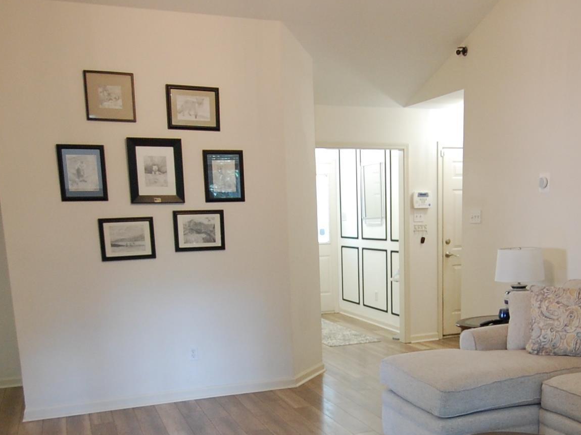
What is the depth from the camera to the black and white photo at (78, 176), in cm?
449.6
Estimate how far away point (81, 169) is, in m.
4.485
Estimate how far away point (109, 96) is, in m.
4.482
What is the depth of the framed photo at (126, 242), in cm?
457.2
